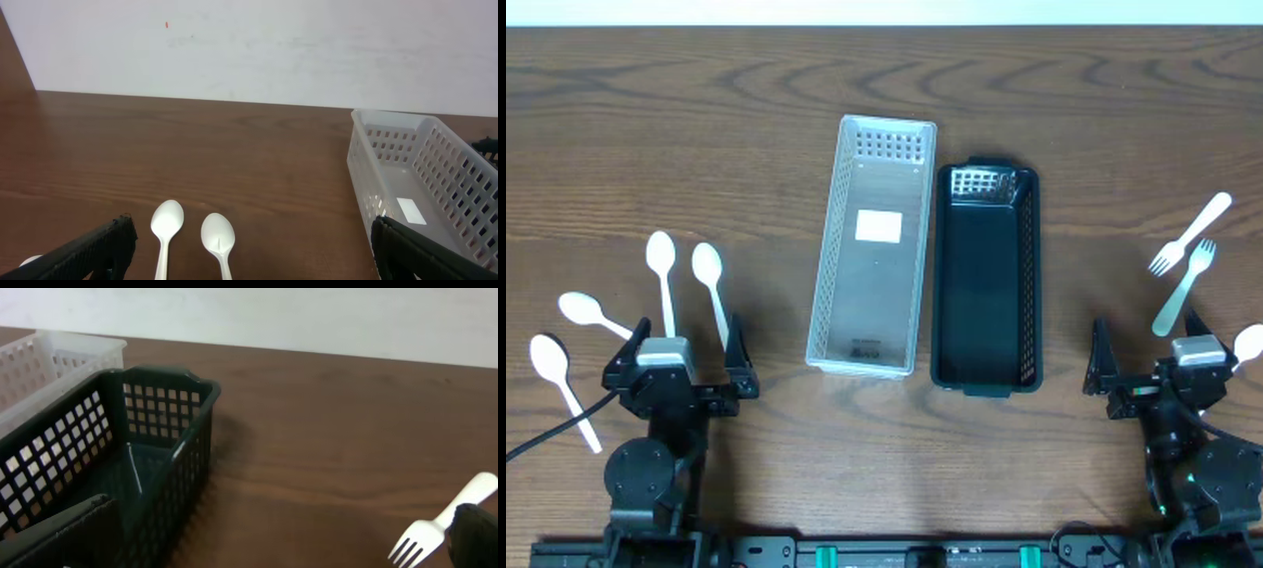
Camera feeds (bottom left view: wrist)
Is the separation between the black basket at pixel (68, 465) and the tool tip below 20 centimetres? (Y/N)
N.

